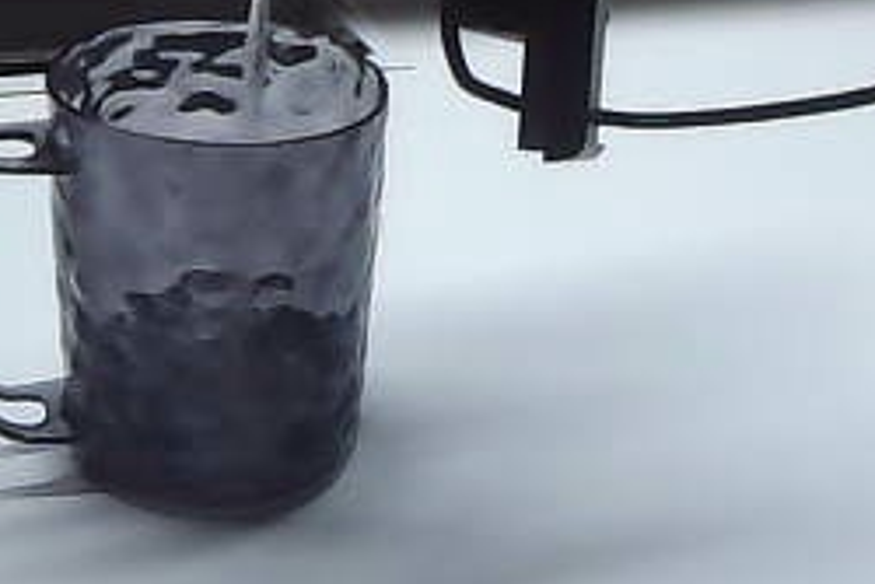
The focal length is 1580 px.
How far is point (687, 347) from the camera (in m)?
0.477
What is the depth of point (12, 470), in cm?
39.2
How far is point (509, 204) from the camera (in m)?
0.550
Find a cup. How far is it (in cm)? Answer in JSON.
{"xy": [215, 257], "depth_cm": 34.7}
